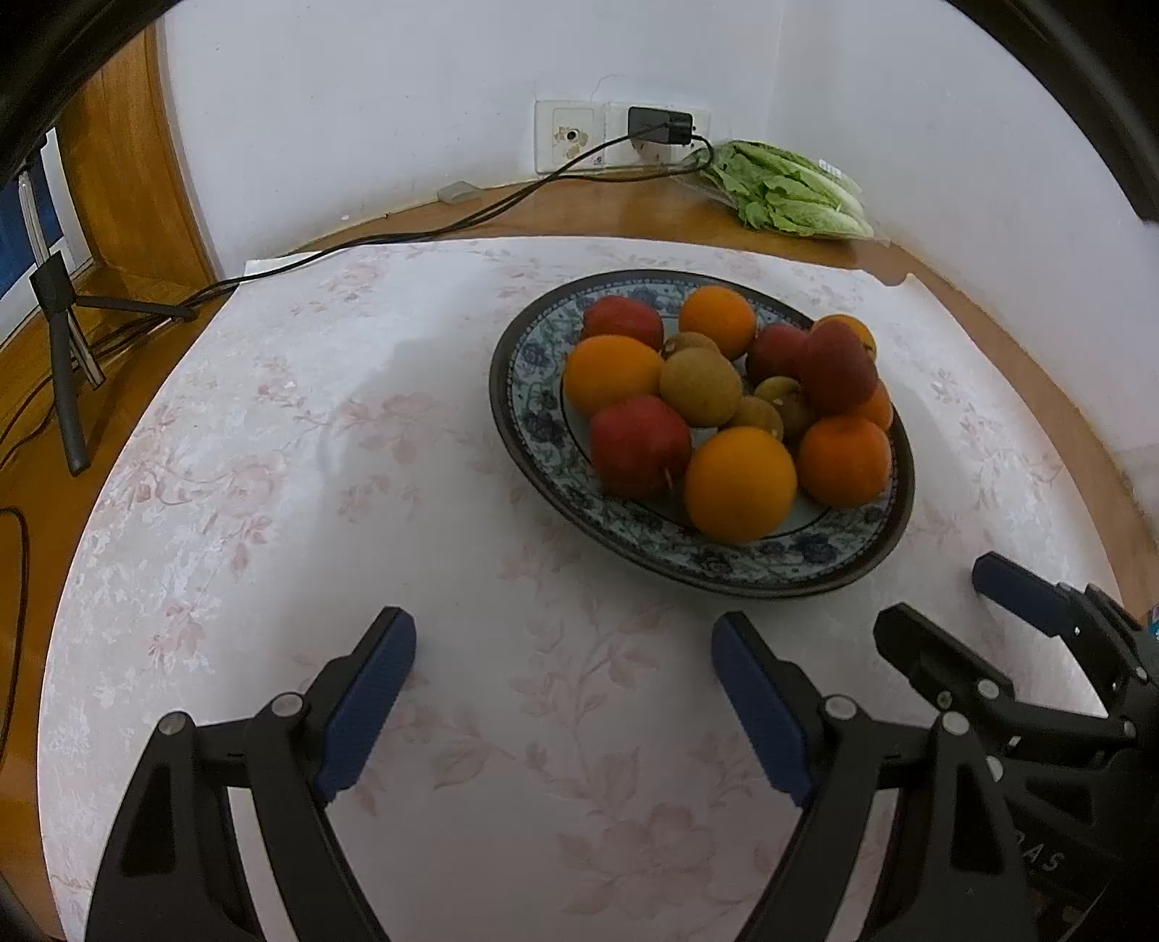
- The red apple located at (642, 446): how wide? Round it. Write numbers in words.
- Three centimetres
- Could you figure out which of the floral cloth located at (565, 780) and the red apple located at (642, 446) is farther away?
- The red apple
